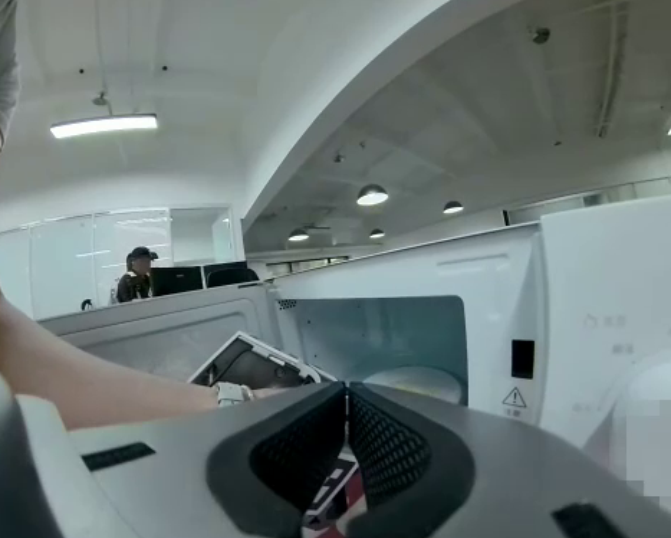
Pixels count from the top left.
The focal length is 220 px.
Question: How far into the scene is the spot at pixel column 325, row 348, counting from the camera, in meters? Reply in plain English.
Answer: I'd estimate 0.40 m.

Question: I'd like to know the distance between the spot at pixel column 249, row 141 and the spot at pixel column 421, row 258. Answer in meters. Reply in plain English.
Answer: Straight line: 3.64 m.

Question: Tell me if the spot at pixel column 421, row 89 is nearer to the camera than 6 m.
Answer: yes

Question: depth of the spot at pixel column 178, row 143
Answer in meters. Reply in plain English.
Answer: 2.79 m from the camera.

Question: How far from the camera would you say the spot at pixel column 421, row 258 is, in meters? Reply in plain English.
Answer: It's 0.13 m away.

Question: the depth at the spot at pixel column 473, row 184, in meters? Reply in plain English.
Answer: Estimated at 5.10 m.

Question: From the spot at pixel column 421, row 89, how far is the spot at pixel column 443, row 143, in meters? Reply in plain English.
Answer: Best guess: 1.63 m.

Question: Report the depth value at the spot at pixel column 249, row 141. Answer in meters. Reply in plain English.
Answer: 2.92 m.

